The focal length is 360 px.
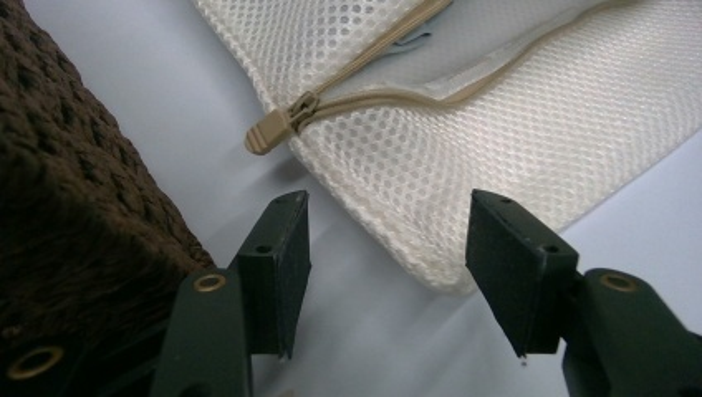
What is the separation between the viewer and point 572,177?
0.132 metres

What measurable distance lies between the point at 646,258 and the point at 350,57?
0.395ft

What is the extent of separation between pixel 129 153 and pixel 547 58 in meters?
0.172

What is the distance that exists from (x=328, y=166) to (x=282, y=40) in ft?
0.167

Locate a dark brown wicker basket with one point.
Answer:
(67, 181)

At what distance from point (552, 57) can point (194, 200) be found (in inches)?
6.29

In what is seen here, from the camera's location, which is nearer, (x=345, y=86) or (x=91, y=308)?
(x=91, y=308)

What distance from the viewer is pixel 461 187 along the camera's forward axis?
0.112 meters

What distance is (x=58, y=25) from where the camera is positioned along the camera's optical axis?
17.0cm

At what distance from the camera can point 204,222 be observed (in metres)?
0.125

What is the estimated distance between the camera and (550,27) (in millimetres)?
161

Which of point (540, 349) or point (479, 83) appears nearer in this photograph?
point (540, 349)

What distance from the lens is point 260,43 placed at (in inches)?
4.99

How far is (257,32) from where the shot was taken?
0.427ft

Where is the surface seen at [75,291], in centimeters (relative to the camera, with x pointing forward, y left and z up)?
(7.0, 5.4, -1.8)

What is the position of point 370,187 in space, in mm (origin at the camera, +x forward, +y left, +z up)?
(102, -5, 3)

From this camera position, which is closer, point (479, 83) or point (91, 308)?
point (91, 308)

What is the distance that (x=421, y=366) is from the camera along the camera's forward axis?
4.11 inches
